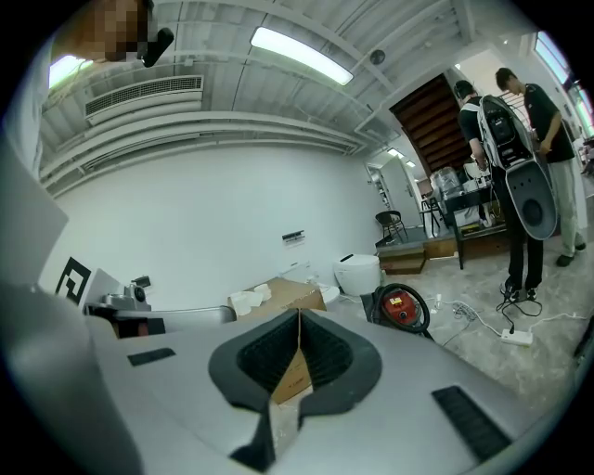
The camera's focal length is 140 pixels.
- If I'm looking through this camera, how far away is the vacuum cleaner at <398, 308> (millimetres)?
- 657 mm
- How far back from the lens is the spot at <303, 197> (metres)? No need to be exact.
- 2.04 m
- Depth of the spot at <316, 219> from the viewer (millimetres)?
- 2079 mm
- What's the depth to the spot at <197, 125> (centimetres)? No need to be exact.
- 109 cm
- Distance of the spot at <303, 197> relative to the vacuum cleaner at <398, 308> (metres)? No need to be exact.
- 1.79 m
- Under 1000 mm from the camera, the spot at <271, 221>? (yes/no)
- No
